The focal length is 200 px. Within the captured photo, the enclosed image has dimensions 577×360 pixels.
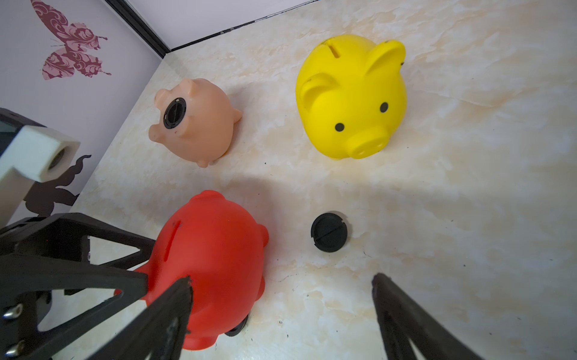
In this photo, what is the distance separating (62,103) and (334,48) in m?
0.718

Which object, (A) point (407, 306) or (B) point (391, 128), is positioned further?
(B) point (391, 128)

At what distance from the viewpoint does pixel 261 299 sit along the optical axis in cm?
22.0

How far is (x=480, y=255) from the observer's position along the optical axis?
0.159 metres

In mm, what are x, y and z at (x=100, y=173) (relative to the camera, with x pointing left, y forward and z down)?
(470, 527, 1)

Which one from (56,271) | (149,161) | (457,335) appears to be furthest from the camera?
(149,161)

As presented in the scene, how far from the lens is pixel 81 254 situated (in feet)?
0.607

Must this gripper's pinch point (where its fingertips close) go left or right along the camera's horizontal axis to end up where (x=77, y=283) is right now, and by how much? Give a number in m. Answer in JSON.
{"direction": "left", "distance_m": 0.134}

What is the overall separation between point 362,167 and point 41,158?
0.889ft

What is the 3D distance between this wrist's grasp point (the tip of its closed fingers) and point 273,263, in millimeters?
143

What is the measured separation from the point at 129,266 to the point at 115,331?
0.180 meters

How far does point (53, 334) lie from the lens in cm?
12.9

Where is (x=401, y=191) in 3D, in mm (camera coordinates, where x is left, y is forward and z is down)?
(-121, 204, 17)

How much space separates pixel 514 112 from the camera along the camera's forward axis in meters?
0.189

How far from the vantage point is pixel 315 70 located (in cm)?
18.3

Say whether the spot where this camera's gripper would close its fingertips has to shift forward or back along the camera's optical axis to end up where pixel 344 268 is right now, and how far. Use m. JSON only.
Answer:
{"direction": "forward", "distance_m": 0.102}

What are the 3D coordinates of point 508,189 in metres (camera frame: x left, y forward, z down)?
(-0.190, 0.168, 0.013)

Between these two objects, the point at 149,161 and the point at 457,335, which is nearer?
the point at 457,335

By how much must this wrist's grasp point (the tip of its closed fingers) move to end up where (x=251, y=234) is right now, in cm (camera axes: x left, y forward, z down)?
(2.8, 9.5, 0.3)

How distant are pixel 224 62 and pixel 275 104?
0.230m

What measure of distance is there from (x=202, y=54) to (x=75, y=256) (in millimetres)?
526

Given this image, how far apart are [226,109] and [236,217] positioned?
17.8 cm

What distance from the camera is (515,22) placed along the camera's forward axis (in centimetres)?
22.2

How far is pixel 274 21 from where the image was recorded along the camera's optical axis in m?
0.458

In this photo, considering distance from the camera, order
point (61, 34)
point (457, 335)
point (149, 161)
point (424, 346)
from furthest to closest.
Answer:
point (61, 34) → point (149, 161) → point (457, 335) → point (424, 346)

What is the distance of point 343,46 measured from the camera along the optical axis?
18.0 centimetres
